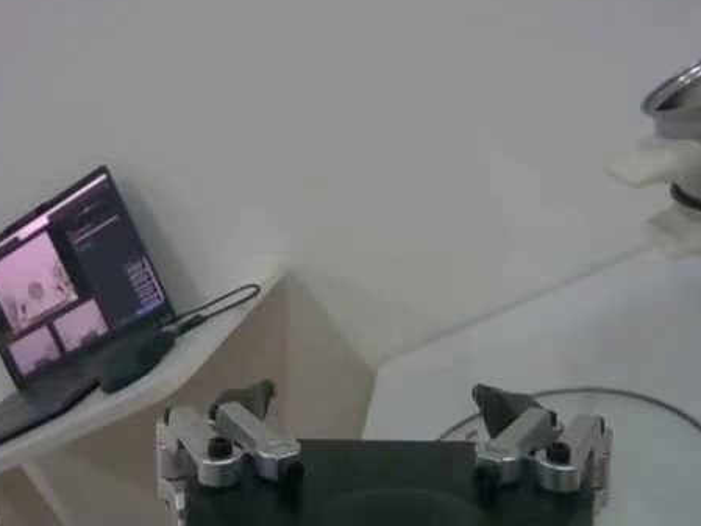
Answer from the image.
need distance point column 116, row 41 to the laptop located at column 56, row 291
Use a full sentence.
Answer: The direct distance between point column 116, row 41 and the laptop located at column 56, row 291 works out to 40.5 centimeters.
need distance point column 0, row 83 to point column 22, row 256
Use a full sentence.
Answer: The direct distance between point column 0, row 83 and point column 22, row 256 works out to 27.1 centimeters.
need distance point column 22, row 336 to point column 77, row 484
Use a full sentence.
Answer: The direct distance between point column 22, row 336 and point column 77, row 484 works out to 32.0 centimeters.
need distance point column 156, row 183 to point column 289, row 289
Use a full sentence.
Answer: The direct distance between point column 156, row 183 and point column 289, row 289 works out to 25.8 centimeters.
Which is more close to camera, point column 22, row 336 or point column 116, row 41? Use a full sentence.
Answer: In this photo, of point column 22, row 336 and point column 116, row 41, the one closer to the camera is point column 116, row 41.
